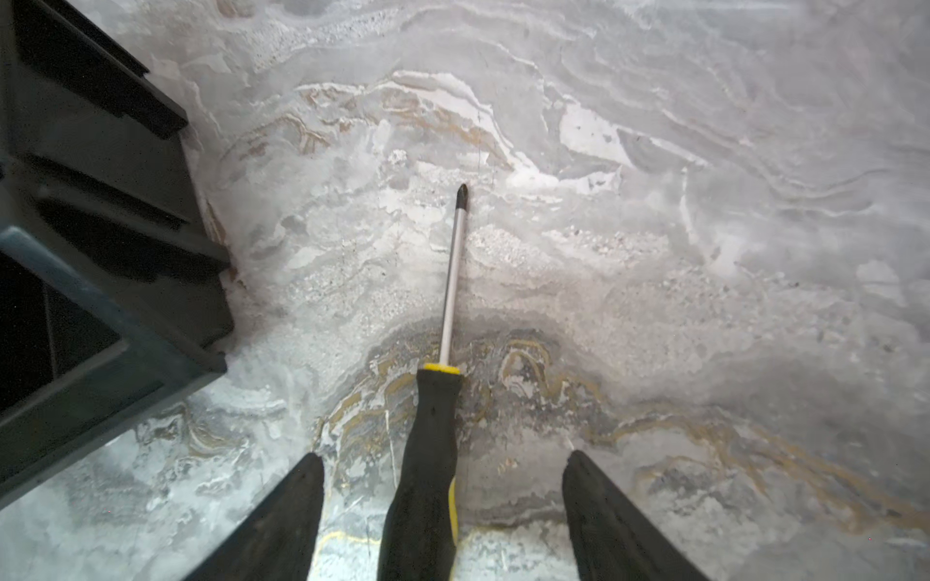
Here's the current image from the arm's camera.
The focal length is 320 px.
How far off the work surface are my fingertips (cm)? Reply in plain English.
The tips are 3.3 centimetres up.

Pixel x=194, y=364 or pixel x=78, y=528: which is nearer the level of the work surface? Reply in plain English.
Pixel x=78, y=528 is lower.

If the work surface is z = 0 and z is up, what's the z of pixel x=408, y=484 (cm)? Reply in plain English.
Its height is 2.0 centimetres.

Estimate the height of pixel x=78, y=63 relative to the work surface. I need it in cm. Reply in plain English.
Its height is 5.0 centimetres.

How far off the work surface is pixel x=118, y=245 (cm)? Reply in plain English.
It's 4.7 centimetres up.

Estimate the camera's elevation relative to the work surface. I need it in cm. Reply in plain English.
The camera is at 13.5 centimetres.

